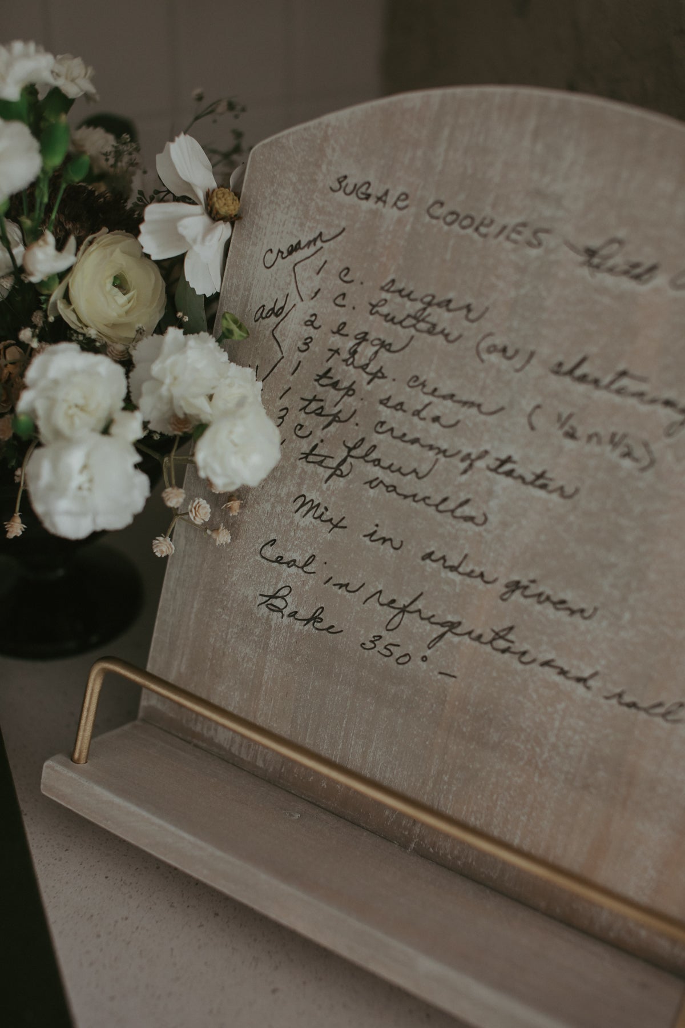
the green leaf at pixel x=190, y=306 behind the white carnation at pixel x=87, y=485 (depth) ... 3 inches
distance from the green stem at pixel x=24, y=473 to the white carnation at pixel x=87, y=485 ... 3 inches
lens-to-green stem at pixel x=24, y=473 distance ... 19 inches
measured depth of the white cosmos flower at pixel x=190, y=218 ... 18 inches
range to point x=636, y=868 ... 17 inches
